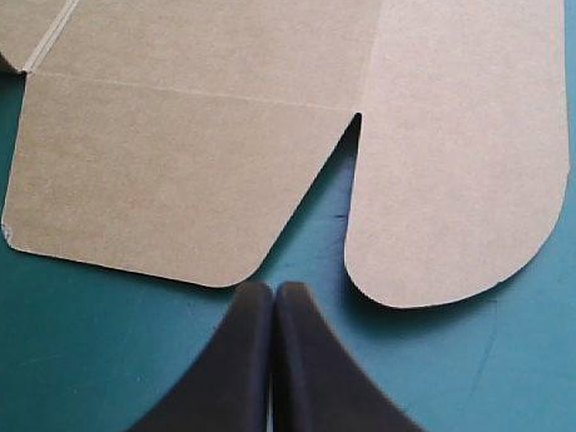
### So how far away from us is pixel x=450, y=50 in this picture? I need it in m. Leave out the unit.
0.333

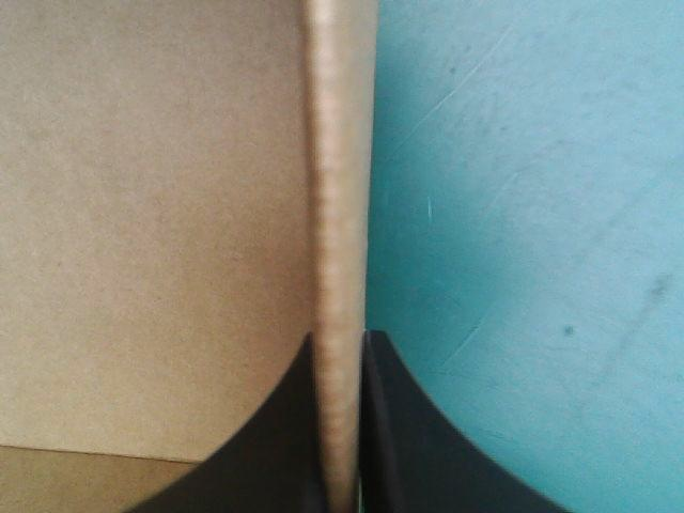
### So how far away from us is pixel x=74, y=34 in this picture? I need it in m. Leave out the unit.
0.166

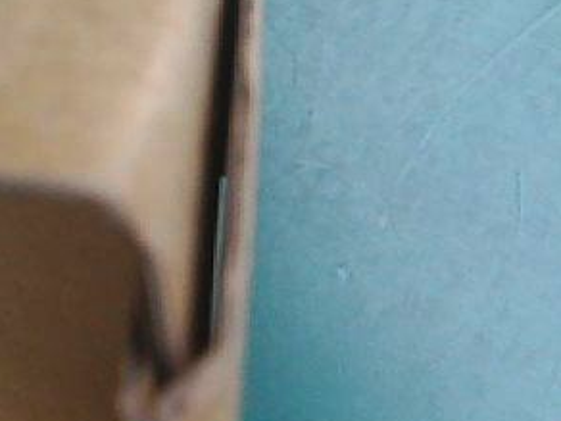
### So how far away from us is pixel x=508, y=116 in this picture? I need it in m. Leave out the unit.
0.241

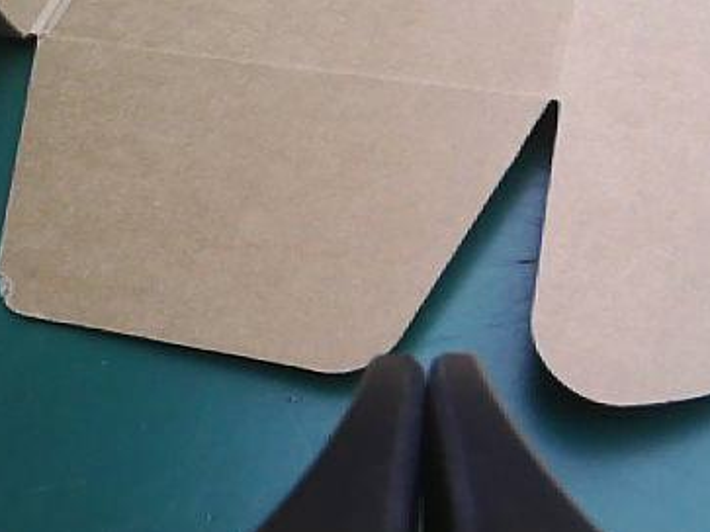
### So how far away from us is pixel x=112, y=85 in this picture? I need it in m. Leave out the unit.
0.324

